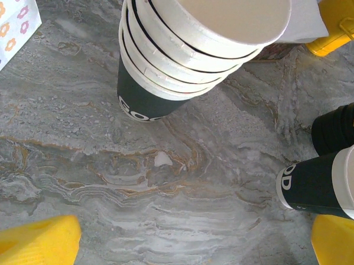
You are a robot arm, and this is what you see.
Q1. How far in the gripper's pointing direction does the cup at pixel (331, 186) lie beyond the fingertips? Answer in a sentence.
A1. Looking down the gripper's axis, the fingertips are behind the cup at pixel (331, 186) by 13.4 cm.

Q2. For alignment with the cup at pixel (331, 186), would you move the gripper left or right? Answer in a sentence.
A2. The cup at pixel (331, 186) is positioned to the gripper's right.

